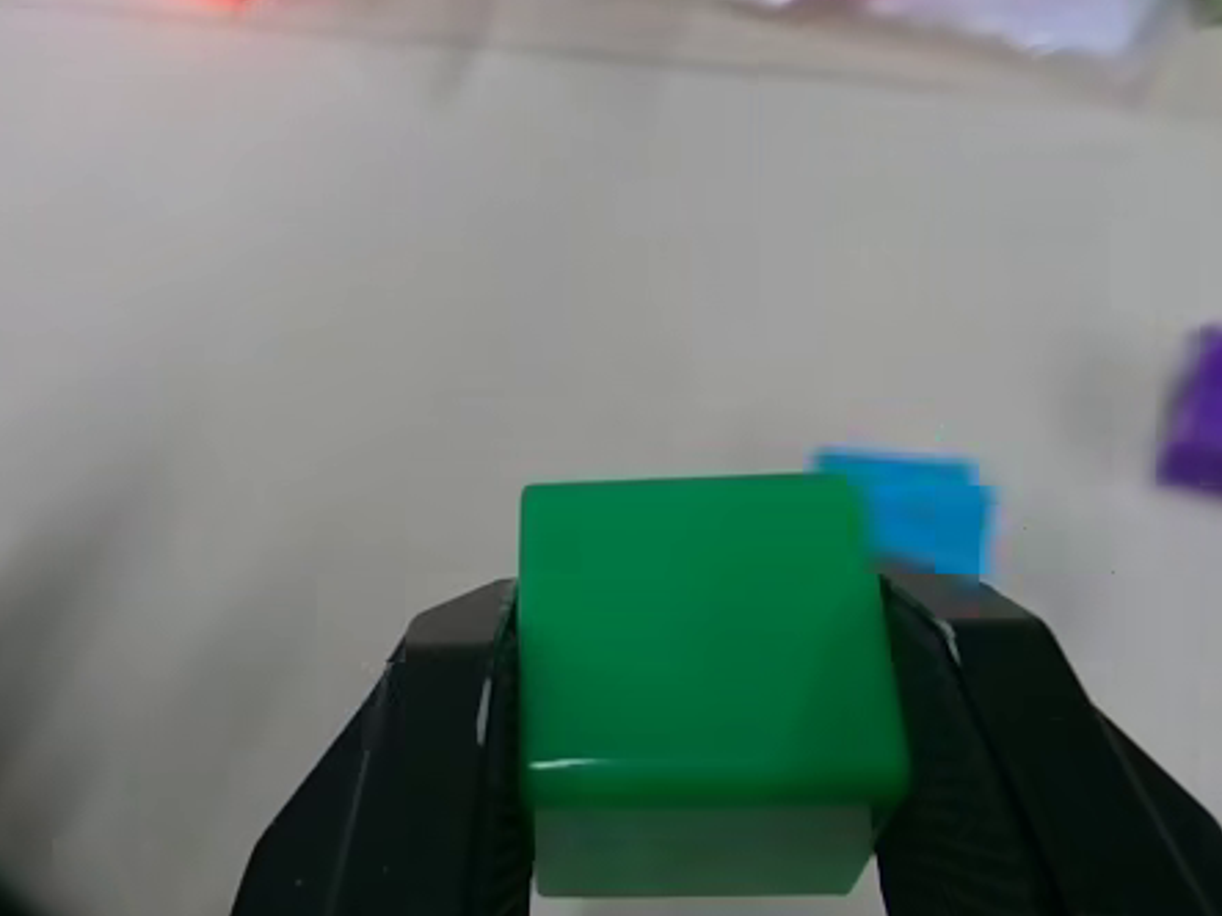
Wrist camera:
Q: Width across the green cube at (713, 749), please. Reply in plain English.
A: Approximately 1.1 in.
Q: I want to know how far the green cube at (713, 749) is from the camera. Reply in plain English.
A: It's about 3.0 in away.
